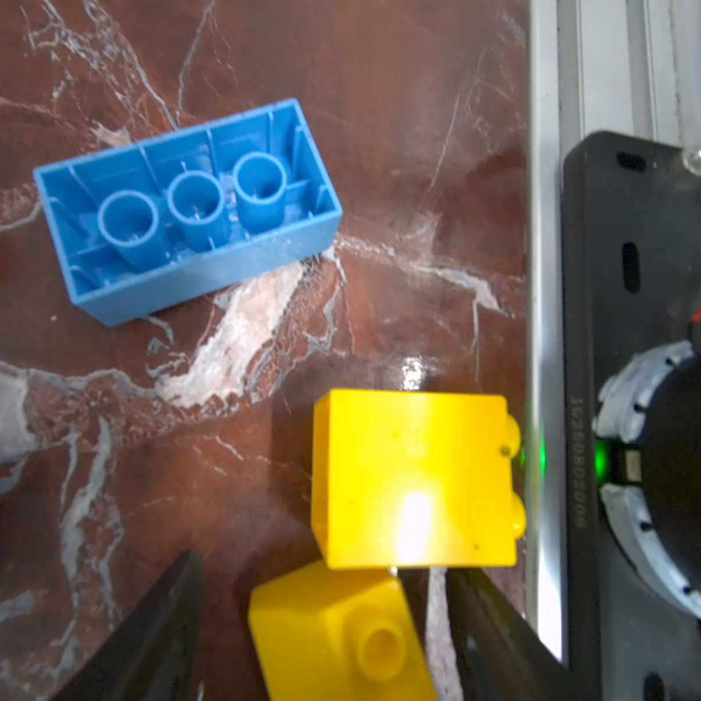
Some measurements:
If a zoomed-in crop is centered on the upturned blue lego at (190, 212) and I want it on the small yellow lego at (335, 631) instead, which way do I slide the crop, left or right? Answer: right
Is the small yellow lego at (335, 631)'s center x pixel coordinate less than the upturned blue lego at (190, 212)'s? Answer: no
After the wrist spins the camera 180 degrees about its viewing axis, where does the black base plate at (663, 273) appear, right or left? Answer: left
